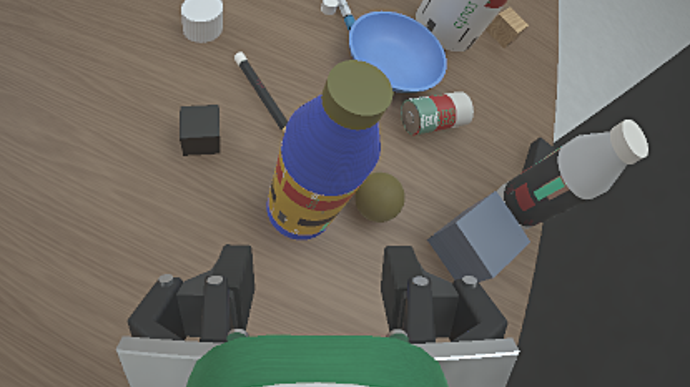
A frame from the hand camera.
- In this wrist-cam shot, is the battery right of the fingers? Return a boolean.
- True
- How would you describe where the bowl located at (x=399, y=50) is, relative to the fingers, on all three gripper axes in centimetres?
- The fingertips need to go 8.3 cm to the right, 6.0 cm up and 31.5 cm forward.
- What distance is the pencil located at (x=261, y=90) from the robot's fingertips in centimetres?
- 24.8 cm.
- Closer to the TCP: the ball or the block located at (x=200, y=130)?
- Go with the ball.
